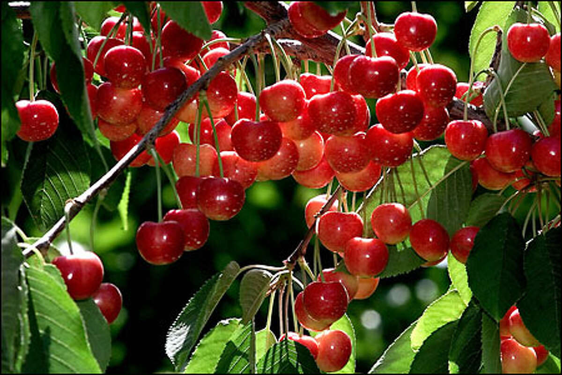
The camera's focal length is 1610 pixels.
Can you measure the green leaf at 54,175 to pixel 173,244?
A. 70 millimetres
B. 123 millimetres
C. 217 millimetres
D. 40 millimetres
B
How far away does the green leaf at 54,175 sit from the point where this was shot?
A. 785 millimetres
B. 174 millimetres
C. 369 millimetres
A
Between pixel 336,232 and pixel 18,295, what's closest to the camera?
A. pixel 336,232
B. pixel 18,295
B
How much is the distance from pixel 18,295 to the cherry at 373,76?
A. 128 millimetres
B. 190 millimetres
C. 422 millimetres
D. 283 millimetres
B
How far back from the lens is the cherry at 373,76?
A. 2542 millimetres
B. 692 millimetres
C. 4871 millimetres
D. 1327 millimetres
B
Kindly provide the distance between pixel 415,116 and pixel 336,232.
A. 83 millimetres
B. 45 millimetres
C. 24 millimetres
A
